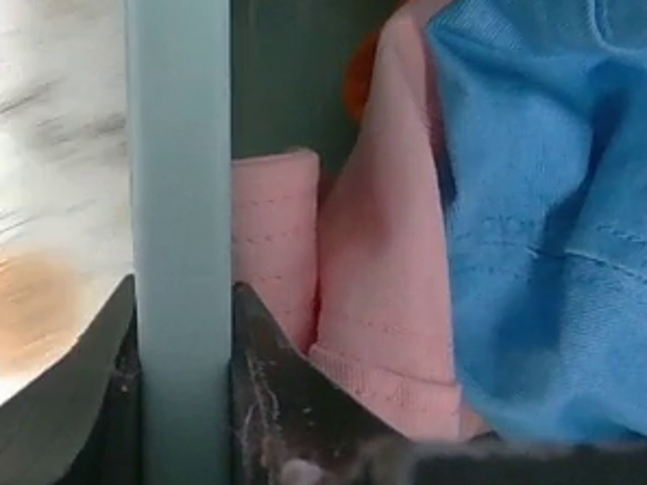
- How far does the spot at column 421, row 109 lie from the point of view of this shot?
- 17.3 cm or so.
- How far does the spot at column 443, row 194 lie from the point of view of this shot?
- 17.6 cm or so.
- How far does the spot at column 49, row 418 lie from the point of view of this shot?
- 8.2 cm or so.
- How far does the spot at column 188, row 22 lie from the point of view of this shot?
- 9.7 cm or so.
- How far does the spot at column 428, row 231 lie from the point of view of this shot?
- 16.8 cm or so.
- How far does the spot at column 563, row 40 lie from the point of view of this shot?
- 16.6 cm or so.
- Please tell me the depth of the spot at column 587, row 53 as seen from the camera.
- It's 17.0 cm away.
